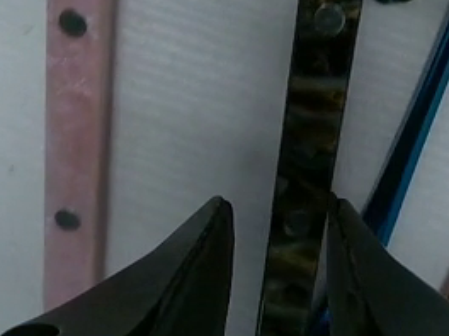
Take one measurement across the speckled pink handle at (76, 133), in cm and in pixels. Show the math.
Actual size ≈ 1.3 cm
Edges: (45, 133), (108, 134)
Size in pixels = √((108 - 45)² + (134 - 133)²) = 63 px
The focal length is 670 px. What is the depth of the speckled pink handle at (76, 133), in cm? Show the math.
Depth = focal length · actual size / size in pixels = 670 · 1.3 / 63 = 13.8 cm
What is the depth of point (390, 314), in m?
0.083
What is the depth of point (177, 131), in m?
0.153
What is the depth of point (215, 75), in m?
0.148
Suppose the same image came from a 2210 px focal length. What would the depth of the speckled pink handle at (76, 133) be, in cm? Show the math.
Depth = focal length · actual size / size in pixels = 2210 · 1.3 / 63 = 45.6 cm
